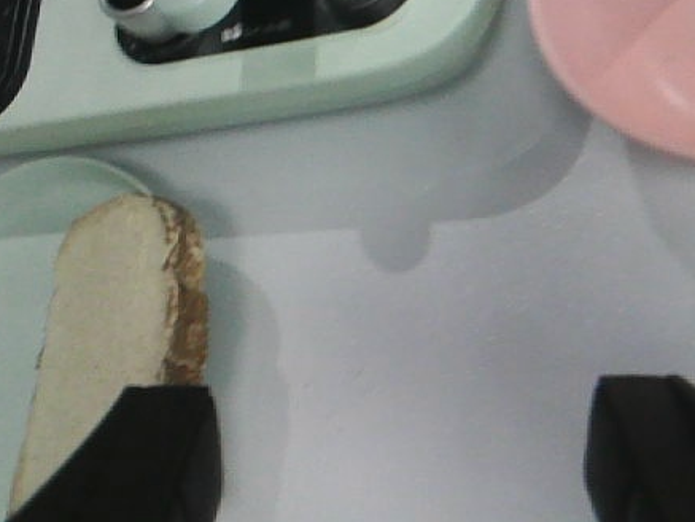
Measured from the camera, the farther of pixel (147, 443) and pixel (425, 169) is pixel (425, 169).
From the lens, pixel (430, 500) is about 28.3cm away.
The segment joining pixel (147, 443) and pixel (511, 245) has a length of 21.6cm.
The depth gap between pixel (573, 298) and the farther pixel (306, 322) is 4.6cm.
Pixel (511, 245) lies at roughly 29.1cm from the camera.
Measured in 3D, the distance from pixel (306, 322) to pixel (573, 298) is 10.8cm.
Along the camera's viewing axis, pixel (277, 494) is 31.0cm out.
